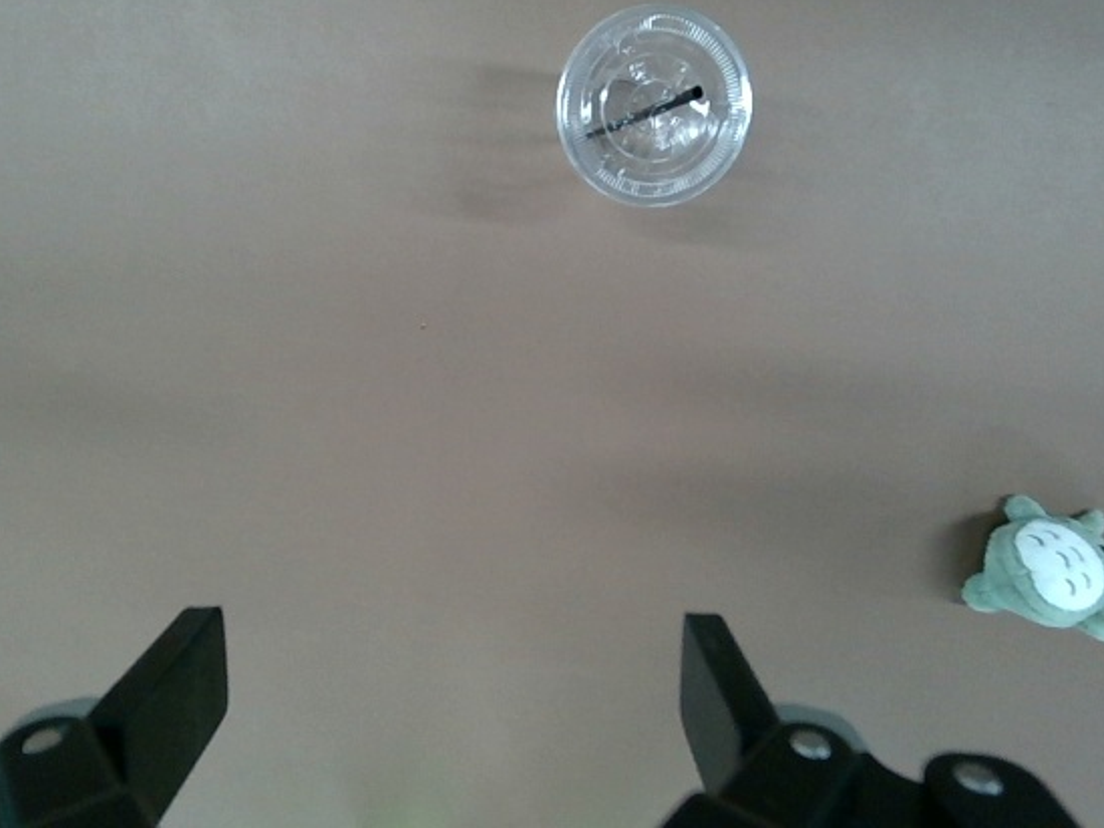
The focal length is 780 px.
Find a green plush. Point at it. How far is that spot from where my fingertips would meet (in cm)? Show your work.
Where the fingertips would meet: at (462, 632), depth ≈ 16.4 cm
Green plush: at (1052, 567), depth ≈ 54.0 cm
Forward = object depth - fingertip depth = 54.0 - 16.4 = 37.6 cm
Right of the fingertips ≈ 38.9 cm
Down from the fingertips ≈ 9.4 cm
Straight-line distance = √(forward² + right² + down²) = √(37.6² + 38.9² + 9.4²) = 54.9 cm
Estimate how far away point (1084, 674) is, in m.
0.61
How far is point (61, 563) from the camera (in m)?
0.61
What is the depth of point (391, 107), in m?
0.53
